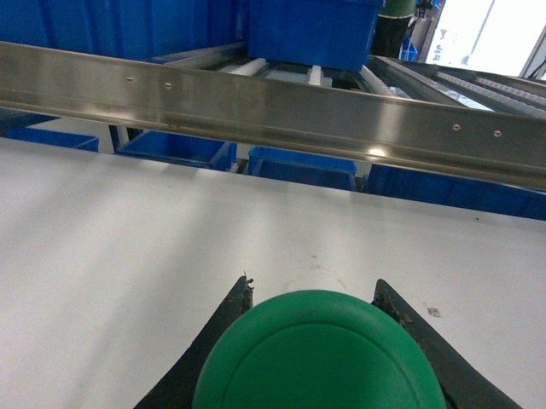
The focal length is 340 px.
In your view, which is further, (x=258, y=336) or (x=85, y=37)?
(x=85, y=37)

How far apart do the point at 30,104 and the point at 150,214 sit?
0.264m

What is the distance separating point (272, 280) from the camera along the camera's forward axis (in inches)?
16.45

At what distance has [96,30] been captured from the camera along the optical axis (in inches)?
18.83

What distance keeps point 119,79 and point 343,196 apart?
1.269 feet

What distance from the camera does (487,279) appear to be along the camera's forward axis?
1.501 feet

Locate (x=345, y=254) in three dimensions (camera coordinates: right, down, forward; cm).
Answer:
(9.0, 5.9, 46.7)

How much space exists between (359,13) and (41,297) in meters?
0.904

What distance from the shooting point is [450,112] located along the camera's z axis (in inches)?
18.58

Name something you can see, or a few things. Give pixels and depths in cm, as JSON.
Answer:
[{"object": "green button", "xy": [320, 353], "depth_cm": 6.1}]

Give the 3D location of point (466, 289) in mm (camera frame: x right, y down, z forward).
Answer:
(243, 102, 440)

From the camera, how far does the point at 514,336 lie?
388 mm

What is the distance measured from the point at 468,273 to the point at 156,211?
449 millimetres

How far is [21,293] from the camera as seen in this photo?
1.208 ft

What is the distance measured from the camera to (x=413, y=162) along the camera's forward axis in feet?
1.702

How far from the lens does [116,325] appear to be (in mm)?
348

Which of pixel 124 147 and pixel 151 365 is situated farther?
pixel 124 147

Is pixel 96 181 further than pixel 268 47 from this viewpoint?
No
